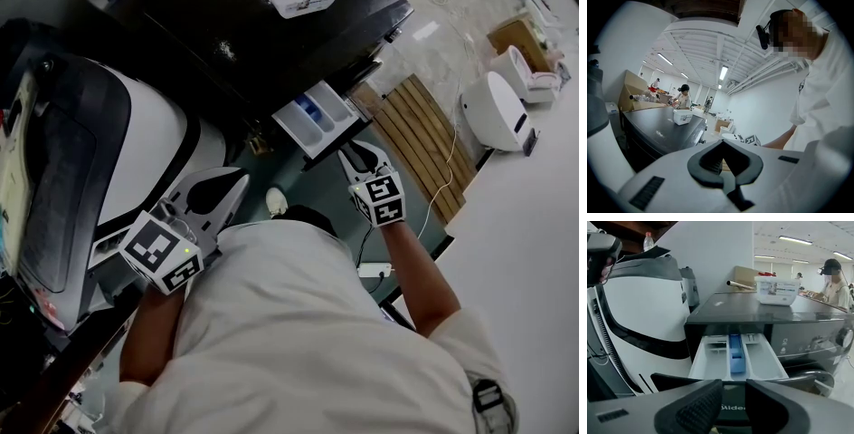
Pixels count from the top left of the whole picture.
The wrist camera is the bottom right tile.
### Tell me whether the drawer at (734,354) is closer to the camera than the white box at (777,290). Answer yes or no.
yes

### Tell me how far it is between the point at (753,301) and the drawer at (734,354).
~28.8 cm

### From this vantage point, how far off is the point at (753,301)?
Looks like 42.3 cm.

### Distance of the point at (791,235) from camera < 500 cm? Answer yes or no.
yes

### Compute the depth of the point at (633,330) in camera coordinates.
Maybe 37.9 cm.

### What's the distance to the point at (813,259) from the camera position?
About 348.2 cm from the camera.

